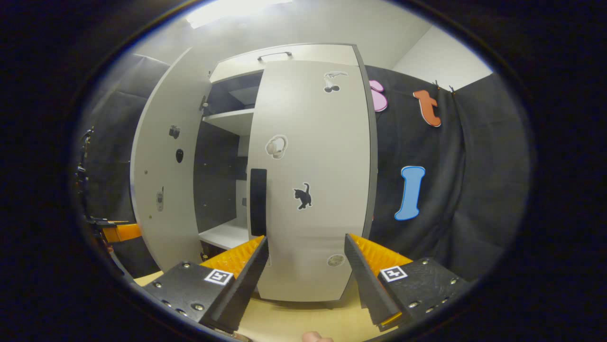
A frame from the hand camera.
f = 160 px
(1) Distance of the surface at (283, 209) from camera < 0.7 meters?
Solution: Yep.
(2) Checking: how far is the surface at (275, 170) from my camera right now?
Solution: Its depth is about 0.294 meters.
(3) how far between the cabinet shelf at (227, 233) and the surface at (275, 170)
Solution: Around 0.365 meters.
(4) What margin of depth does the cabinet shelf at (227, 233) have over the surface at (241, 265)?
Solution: 0.369 meters more distance.
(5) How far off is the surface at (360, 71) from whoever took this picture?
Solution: The surface at (360, 71) sits about 0.296 meters away.
